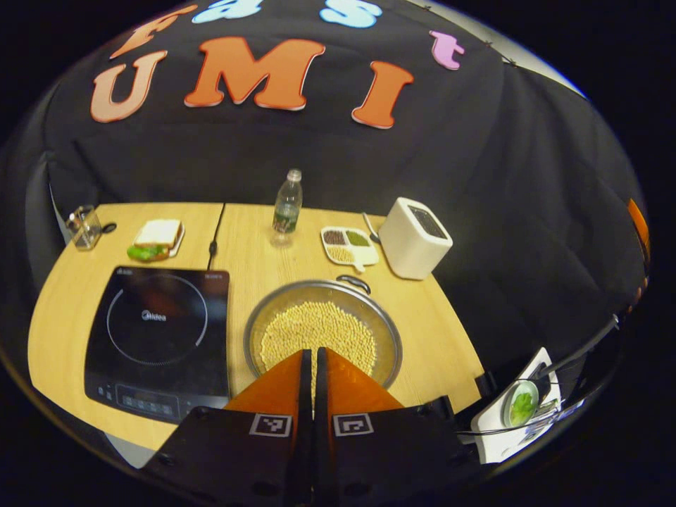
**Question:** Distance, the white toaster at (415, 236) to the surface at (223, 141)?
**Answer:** about 60.1 cm

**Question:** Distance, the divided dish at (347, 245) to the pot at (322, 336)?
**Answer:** about 33.3 cm

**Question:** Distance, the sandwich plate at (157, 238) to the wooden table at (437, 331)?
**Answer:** about 72.7 cm

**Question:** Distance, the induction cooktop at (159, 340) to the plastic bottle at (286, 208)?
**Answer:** about 40.9 cm

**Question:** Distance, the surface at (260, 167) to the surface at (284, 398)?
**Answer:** about 68.7 cm

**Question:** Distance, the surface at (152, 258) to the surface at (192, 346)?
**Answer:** about 27.8 cm

